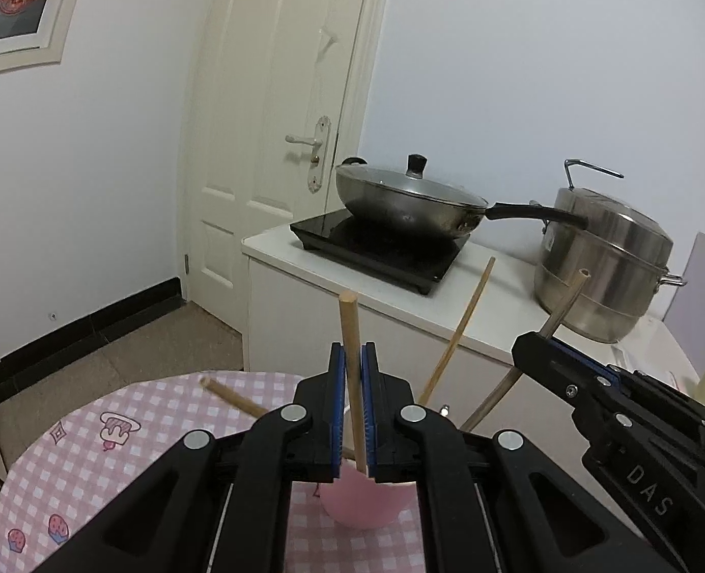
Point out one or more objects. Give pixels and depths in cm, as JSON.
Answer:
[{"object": "pink checked worktop", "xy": [146, 448], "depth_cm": 23.3}, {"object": "pink cup", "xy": [365, 505], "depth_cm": 18.7}, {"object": "round wooden chopstick", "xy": [351, 361], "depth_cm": 11.5}]

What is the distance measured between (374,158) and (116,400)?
2.824ft

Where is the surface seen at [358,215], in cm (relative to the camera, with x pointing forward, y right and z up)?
(57.8, 1.1, 13.3)

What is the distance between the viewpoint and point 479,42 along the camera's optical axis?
1.987 ft

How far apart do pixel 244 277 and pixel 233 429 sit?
0.345 meters

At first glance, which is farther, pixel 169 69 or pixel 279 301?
pixel 169 69

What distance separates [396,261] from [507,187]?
46.3cm

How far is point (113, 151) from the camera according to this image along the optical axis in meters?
0.988

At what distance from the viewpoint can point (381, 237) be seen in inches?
22.91

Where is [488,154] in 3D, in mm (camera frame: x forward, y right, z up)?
(722, 358, 343)

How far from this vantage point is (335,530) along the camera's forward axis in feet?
0.695

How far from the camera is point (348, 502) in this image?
7.69 inches

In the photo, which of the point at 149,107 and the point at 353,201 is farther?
the point at 149,107

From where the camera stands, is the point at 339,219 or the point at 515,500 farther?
the point at 339,219

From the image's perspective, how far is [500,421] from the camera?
415mm

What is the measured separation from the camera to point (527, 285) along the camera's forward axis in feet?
2.014

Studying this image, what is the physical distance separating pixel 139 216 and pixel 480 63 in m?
1.528

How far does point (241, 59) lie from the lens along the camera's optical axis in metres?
0.952
